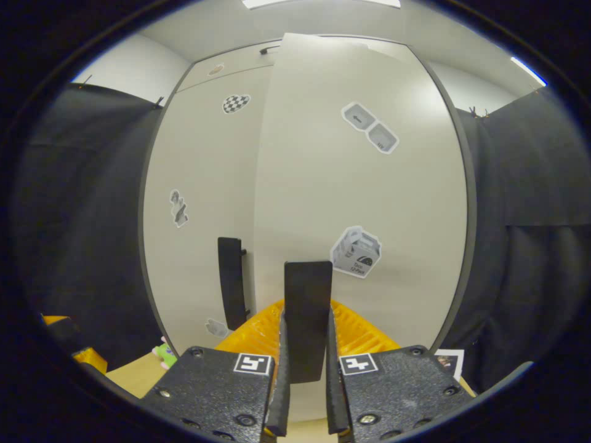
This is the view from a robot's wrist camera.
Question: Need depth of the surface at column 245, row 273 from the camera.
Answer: Around 243 millimetres

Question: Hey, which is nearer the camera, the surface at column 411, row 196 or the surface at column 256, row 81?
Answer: The surface at column 411, row 196

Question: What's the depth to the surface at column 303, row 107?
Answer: Around 162 millimetres

